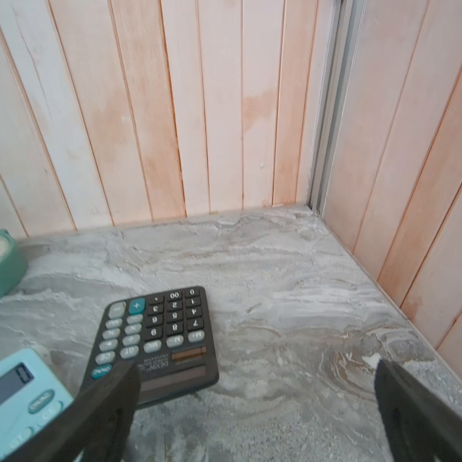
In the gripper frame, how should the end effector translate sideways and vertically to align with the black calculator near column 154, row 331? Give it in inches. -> Left 4.5 in and down 5.2 in
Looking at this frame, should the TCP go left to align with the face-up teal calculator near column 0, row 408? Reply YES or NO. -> YES
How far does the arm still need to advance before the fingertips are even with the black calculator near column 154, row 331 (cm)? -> About 14.2 cm
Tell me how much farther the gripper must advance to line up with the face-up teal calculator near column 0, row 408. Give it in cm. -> About 6.4 cm
